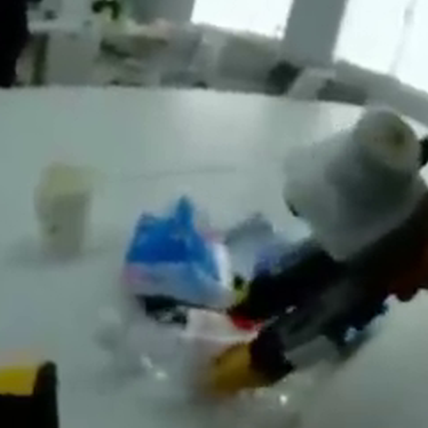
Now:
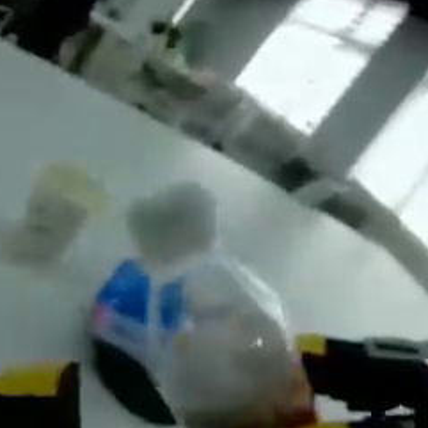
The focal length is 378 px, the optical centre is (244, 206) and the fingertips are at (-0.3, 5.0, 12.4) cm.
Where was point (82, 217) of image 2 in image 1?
[86, 201]
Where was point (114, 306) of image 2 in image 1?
[144, 259]
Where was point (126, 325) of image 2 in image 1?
[160, 271]
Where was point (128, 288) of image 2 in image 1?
[152, 239]
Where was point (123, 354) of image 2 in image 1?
[164, 297]
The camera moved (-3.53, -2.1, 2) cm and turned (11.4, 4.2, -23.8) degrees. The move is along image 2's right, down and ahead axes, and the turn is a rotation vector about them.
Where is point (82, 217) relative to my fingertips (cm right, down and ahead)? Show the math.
Same point in image 1: (86, 201)
Lens distortion: significant, but it mostly cancels in the depth
Without the rotation = (86, 201) rotated by (-11.4, -4.2, 23.8) degrees = (54, 204)
Parallax in x = 54 - 82 = -28 px
Pixels from centre = 54 - 244 = -190 px
Depth = (focal length × move right - pixels from centre × move ahead) / parallax = (378 × (-3.53) - (-190) × 2) / (-28) = (-1334.34 - (-380)) / (-28) = -954.34 / (-28) = 34.1 cm
Right of the camera ≈ -15.6 cm
Down from the camera ≈ 1.0 cm
From the fingertips = (right, down, depth) - fingertips = (-15.6, 1.0, 34.1) - (-0.3, 5.0, 12.4) = (-15.3, -4.0, 21.7) cm
Would the fingertips close on that exact spot? no
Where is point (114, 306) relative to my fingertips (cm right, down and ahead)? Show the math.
Same point in image 1: (144, 259)
Lens distortion: too large to triangulate
Depth by eye ≈ 30.4 cm
Right of the camera ≈ -11.2 cm
Down from the camera ≈ 8.6 cm
From the fingertips = (right, down, depth) - fingertips = (-11.2, 8.6, 30.4) - (-0.3, 5.0, 12.4) = (-10.9, 3.6, 18.0) cm
Would the fingertips close on that exact spot? no
